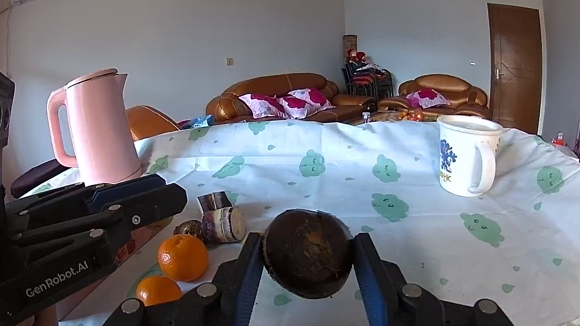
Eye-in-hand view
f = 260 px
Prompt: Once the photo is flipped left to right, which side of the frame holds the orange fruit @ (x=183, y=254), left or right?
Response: right

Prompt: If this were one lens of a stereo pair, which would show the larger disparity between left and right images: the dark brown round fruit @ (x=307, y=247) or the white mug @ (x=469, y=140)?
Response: the dark brown round fruit

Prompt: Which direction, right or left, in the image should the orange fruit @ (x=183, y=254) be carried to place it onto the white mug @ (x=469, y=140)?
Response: right

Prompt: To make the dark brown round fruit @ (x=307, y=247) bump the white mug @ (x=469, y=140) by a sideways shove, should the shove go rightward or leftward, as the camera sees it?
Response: rightward

